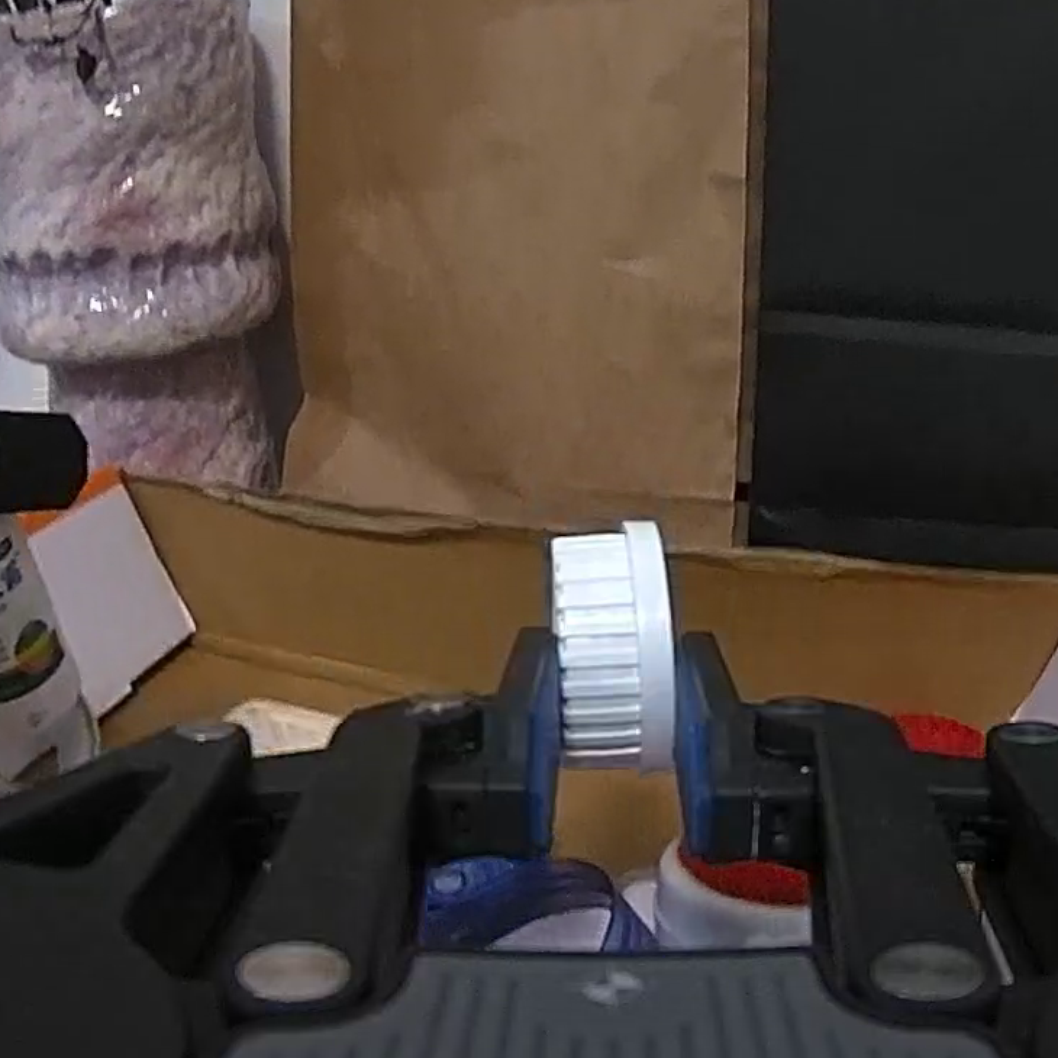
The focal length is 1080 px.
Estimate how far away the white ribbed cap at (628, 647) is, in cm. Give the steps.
Actual size ≈ 1.4 cm
Endpoints: (557, 654), (676, 643)
Size in the image = sqrt((676 - 557)^2 + (654 - 643)^2) = 120 px
Distance from the camera = focal length * actual size / size in the image = 1080 * 1.4 / 120 = 12.6 cm
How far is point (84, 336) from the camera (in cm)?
39.0
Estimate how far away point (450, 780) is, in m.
0.09
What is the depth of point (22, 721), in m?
0.18
